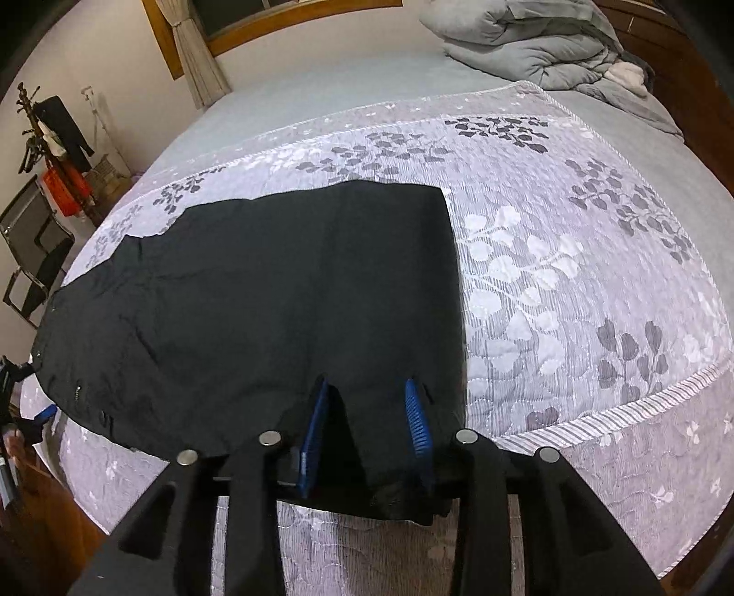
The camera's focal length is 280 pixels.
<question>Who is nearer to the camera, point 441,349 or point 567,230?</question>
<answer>point 441,349</answer>
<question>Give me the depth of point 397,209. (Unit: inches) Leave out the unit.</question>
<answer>7.2</answer>
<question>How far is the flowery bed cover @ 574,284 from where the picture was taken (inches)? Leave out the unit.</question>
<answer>6.7</answer>
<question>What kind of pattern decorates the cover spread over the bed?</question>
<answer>Leafy sprigs in white and grey</answer>
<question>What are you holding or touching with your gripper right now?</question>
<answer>The gripper's jaws are over the black garment on the bed, but it isn't clear whether they are touching it.</answer>
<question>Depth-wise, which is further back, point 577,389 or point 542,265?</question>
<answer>point 542,265</answer>
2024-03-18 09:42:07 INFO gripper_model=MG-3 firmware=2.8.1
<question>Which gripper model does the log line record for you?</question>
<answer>MG-3</answer>
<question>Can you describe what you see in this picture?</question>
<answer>A black garment lies spread out on a bed with a pale leaf-patterned cover, with gripper jaws in front, a folded grey quilt at the back, and a chair and coat stand off to the left.</answer>
